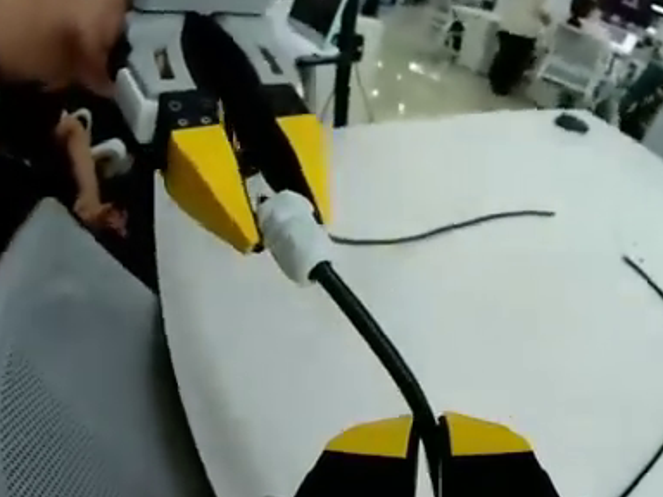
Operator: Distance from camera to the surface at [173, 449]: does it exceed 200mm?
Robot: yes
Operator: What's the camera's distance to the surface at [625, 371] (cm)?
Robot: 27.8
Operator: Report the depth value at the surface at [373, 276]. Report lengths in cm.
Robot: 39.4
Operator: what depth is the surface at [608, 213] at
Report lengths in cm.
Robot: 49.4
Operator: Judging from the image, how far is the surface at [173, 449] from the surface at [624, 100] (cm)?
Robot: 297.7
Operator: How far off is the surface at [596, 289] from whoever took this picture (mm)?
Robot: 369
